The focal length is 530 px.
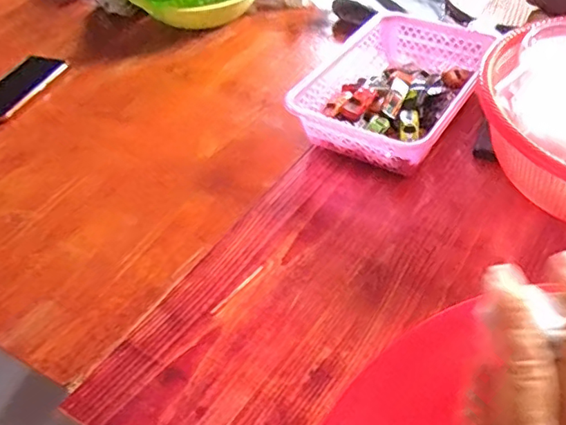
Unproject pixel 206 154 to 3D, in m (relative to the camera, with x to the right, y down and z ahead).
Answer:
(-0.100, -0.080, 0.782)

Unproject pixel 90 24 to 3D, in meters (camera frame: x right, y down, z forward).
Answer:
(-0.350, -0.351, 1.111)

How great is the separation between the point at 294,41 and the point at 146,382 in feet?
2.208

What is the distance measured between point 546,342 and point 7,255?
26.12 inches

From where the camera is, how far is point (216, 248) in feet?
2.175

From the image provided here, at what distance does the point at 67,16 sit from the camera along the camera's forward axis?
1.141 meters

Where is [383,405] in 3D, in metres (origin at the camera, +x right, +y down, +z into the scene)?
(0.048, 0.092, 0.244)

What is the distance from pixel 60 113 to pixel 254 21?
0.389m

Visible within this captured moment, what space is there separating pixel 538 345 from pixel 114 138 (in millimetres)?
761

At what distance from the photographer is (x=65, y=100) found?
94.4cm

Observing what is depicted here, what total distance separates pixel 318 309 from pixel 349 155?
0.248 m

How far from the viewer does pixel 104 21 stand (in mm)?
1112

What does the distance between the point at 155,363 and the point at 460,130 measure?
502 millimetres

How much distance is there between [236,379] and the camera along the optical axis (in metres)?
0.538

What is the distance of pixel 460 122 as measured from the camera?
0.755m

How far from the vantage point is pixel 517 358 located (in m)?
0.199

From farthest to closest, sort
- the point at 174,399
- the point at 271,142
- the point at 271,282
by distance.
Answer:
the point at 271,142 → the point at 271,282 → the point at 174,399

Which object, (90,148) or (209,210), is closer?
(209,210)

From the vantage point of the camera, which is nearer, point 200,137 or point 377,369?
point 377,369

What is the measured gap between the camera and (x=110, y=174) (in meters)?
0.790

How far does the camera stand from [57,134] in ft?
2.870

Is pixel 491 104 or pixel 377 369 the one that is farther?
pixel 491 104

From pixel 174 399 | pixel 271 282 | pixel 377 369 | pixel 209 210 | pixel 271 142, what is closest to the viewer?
pixel 377 369
